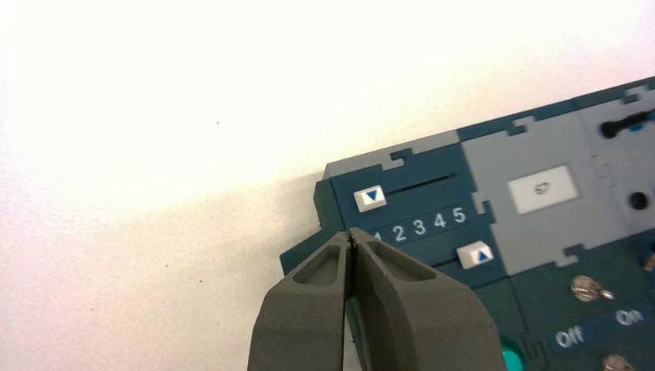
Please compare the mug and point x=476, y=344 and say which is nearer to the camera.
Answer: mug not visible
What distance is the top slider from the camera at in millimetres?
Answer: 226
